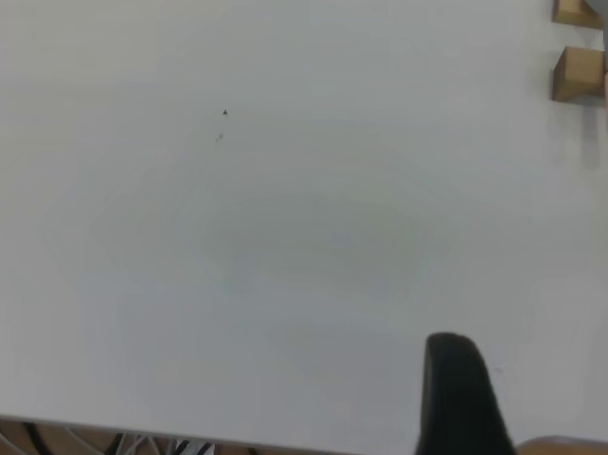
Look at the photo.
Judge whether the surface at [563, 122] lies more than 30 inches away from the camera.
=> no
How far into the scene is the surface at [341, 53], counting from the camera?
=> 22.2 inches
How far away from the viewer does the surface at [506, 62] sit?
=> 22.1 inches
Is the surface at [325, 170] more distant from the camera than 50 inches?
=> no
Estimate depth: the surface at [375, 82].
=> 21.7 inches
